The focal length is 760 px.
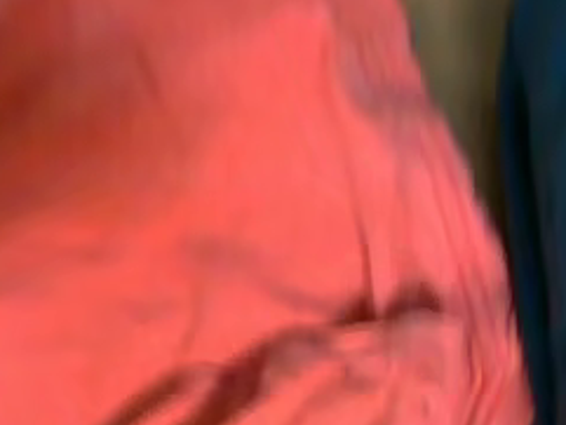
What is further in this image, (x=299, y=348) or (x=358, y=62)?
(x=358, y=62)

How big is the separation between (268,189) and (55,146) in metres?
0.107

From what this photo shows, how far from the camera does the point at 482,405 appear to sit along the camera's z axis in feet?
0.971

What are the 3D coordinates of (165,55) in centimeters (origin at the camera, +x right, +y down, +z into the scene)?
(-5.5, -7.3, 36.6)

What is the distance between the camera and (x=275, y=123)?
346mm

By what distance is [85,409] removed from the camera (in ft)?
1.072

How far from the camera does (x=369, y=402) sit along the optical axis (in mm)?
305

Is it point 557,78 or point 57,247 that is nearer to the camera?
point 557,78

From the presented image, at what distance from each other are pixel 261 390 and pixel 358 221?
82 millimetres

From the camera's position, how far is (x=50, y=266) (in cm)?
34.8

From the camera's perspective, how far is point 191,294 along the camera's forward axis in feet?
1.089

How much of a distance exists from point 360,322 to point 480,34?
0.135m

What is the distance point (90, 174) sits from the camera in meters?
0.357

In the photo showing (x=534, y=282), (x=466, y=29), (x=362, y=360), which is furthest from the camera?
(x=466, y=29)

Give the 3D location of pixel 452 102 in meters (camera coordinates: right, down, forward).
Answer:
(0.072, -0.046, 0.333)

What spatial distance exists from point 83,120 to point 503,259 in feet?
0.661

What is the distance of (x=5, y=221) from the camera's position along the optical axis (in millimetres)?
359

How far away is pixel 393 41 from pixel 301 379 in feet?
0.503

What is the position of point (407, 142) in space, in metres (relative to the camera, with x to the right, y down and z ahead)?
(0.053, -0.029, 0.332)

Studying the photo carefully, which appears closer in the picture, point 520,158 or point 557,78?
point 557,78

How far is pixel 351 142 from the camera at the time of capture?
1.104 feet

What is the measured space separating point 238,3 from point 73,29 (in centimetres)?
8.3

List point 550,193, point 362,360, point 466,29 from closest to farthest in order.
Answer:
point 550,193, point 362,360, point 466,29
